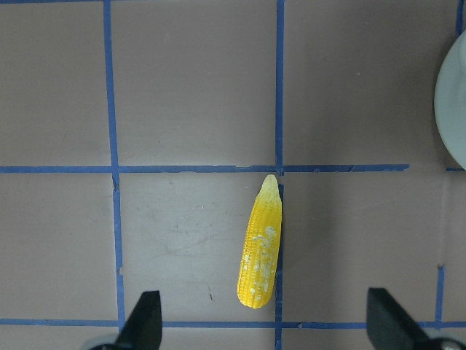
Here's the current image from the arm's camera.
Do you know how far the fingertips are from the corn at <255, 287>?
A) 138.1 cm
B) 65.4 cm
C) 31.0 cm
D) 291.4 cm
C
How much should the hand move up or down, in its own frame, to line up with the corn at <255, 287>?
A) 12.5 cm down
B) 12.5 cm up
A
